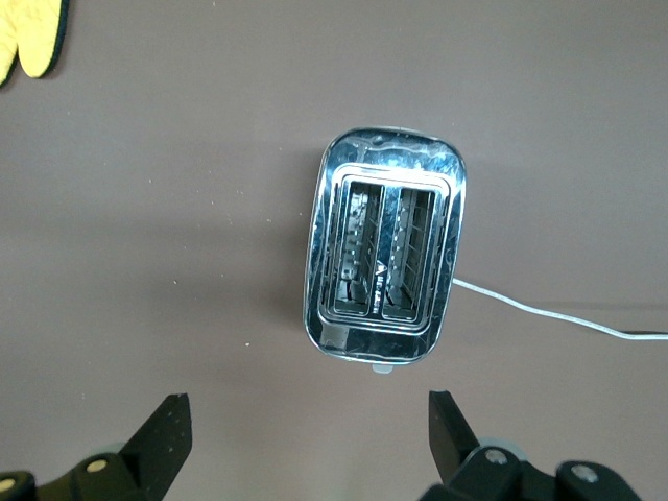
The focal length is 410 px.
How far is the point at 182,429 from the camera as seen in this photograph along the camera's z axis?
145 mm

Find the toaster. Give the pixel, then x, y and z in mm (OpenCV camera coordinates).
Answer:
[384,256], at (50, 4, 417)

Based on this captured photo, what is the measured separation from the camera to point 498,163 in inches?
22.55

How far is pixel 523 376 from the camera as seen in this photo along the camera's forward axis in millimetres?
620

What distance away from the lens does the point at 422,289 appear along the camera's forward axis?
1.419 ft

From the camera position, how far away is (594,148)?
56.7 centimetres

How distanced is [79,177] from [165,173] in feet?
0.417

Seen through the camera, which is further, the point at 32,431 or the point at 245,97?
the point at 32,431

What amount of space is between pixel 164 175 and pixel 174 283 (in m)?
0.159

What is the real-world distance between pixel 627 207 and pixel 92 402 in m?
0.867

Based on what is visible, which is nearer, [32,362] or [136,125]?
[136,125]

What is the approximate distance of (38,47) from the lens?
55.8cm

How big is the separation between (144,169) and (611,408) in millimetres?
797

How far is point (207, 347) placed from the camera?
0.621 m

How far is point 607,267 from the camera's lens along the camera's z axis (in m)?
0.592

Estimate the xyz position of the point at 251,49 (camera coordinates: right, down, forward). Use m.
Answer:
(-0.119, -0.281, 0.557)

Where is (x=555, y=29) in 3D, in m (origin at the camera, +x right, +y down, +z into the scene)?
(0.299, -0.304, 0.546)

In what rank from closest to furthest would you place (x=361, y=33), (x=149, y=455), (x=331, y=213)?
1. (x=149, y=455)
2. (x=331, y=213)
3. (x=361, y=33)
